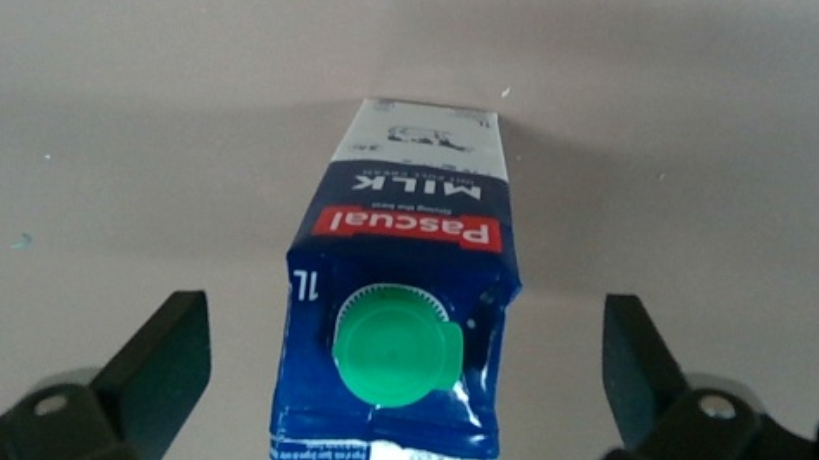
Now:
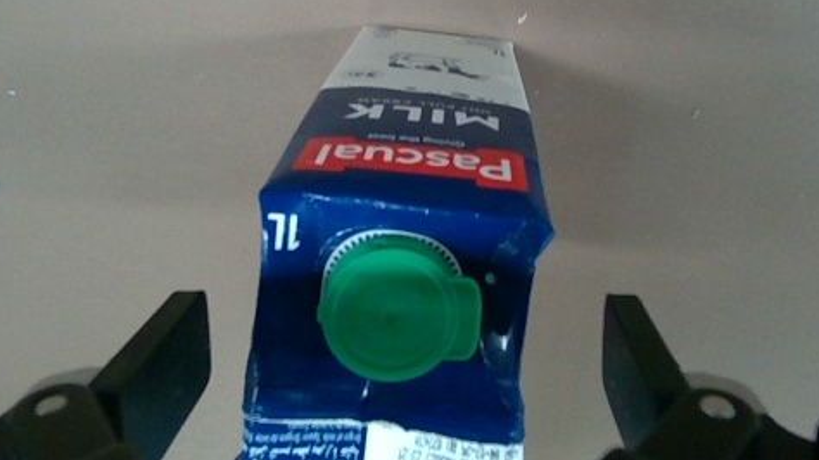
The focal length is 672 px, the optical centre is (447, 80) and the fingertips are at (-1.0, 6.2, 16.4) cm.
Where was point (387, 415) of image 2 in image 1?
[387, 436]
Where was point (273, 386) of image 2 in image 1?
[296, 412]
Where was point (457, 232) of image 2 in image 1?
[444, 285]
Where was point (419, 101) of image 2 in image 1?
[413, 172]
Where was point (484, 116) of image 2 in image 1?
[468, 186]
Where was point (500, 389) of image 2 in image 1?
[478, 415]
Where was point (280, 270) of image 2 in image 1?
[302, 317]
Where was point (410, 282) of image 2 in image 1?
[407, 326]
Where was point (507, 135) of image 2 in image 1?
[486, 203]
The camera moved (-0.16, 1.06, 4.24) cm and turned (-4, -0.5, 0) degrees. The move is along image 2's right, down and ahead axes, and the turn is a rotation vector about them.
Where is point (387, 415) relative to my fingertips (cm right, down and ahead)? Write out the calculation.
Same point in image 1: (387, 436)
Lens distortion: small
Without the rotation = (387, 436) rotated by (4, 0.5, 0) degrees = (395, 378)
Shift in y = 378 − 415 = -37 px
Pixels from centre = 378 − 80 = 298 px
Depth = (focal length × move down − pixels from centre × move ahead) / shift = (672 × 1.06 − 298 × 4.24) / (-37) = (712.32 − 1263.52) / (-37) = -551.2 / (-37) = 14.9 cm
Right of the camera = (x − centre x) × depth / focal length = (387 − 447) × 14.9 / 672 = -1.3 cm
Down from the camera = (y − centre y) × depth / focal length = (415 − 80) × 14.9 / 672 = 7.4 cm
Offset = (right, down, depth) − fingertips = (-1.3, 7.4, 14.9) − (-1.0, 6.2, 16.4) = (-0.3, 1.2, -1.5) cm
Between the fingers? maybe
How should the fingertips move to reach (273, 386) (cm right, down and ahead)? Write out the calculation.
Same point in image 1: (296, 412)
Lens distortion: small
Without the rotation = (296, 412) rotated by (4, 0.5, 0) degrees = (307, 355)
Shift in x = 307 − 273 = 34 px
Pixels from centre = 307 − 447 = -140 px
Depth = (focal length × move right − pixels from centre × move ahead) / shift = (672 × (-0.16) − (-140) × 4.24) / 34 = (-107.52 − (-593.6)) / 34 = 486.08 / 34 = 14.3 cm
Right of the camera = (x − centre x) × depth / focal length = (273 − 447) × 14.3 / 672 = -3.7 cm
Down from the camera = (y − centre y) × depth / focal length = (386 − 80) × 14.3 / 672 = 6.5 cm
Offset = (right, down, depth) − fingertips = (-3.7, 6.5, 14.3) − (-1.0, 6.2, 16.4) = (-2.7, 0.3, -2.1) cm
Between the fingers? maybe
